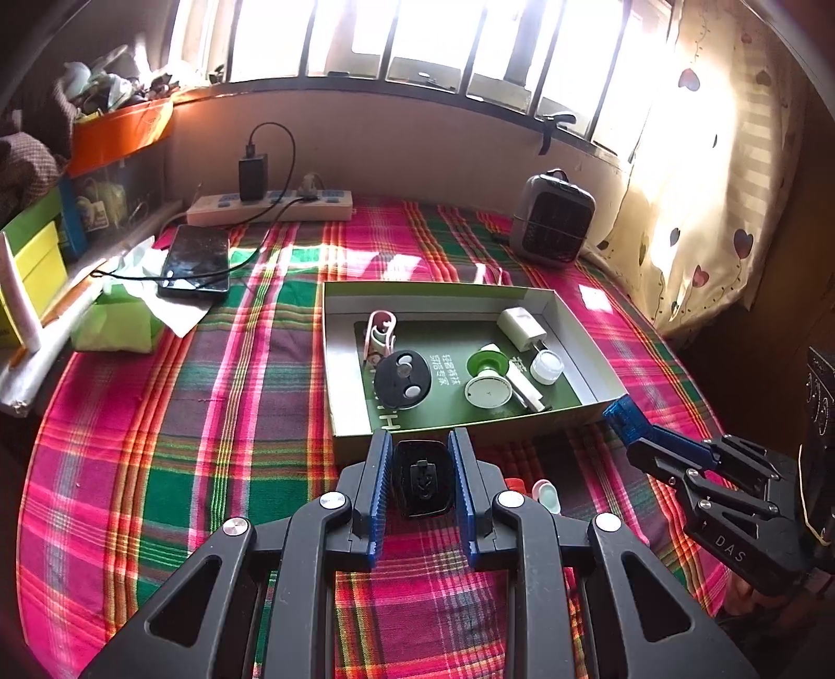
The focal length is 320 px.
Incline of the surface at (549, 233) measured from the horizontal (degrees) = 85
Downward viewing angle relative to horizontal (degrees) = 42
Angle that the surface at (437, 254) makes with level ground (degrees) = 0
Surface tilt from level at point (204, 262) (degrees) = 17
